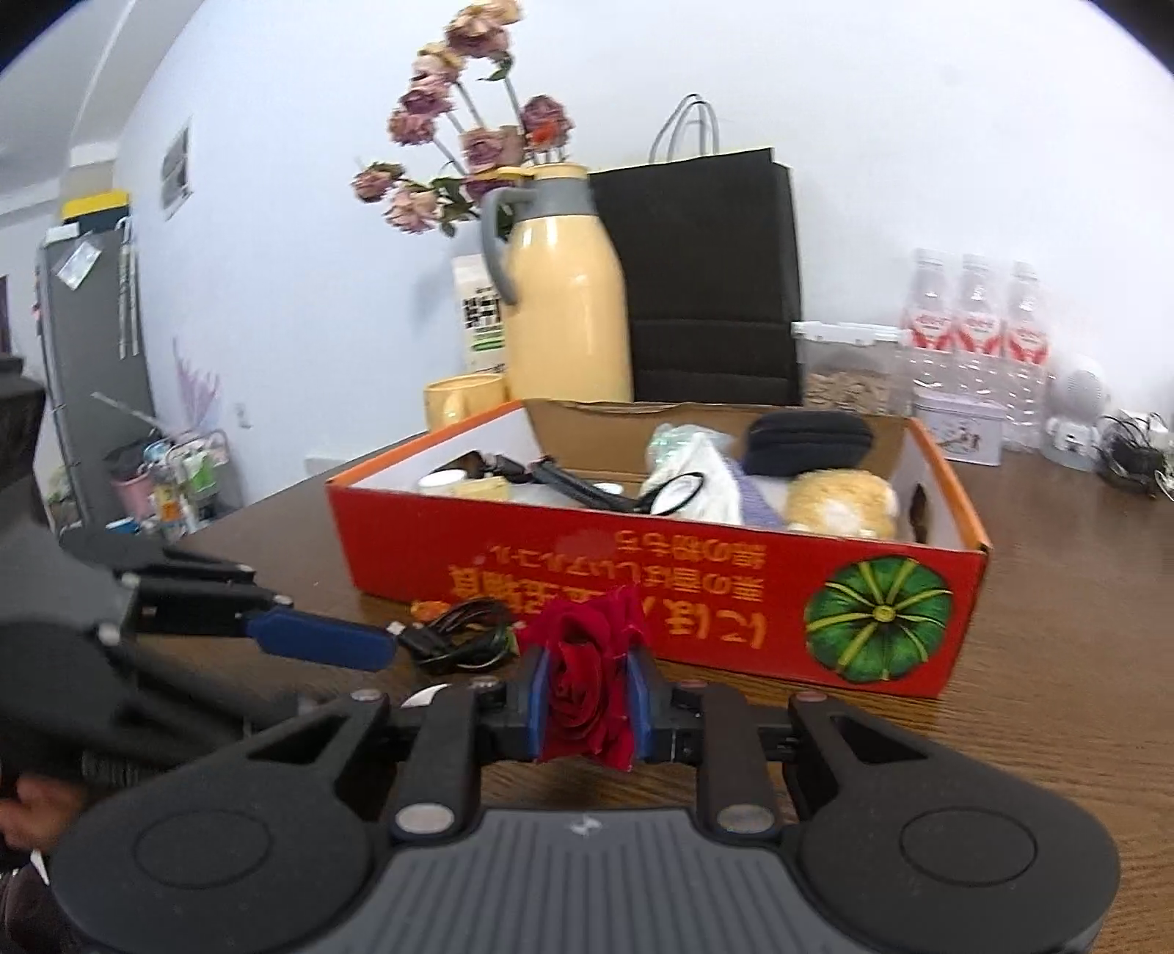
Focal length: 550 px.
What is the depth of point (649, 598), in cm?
22.3
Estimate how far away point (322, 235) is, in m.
1.00
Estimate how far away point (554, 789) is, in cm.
17.7
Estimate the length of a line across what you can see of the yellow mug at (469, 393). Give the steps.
Physical span ≈ 9.6 cm
Opposite edges: (424, 410), (506, 380)
Span in the image = √((506 - 424)² + (410 - 380)²) = 87 px
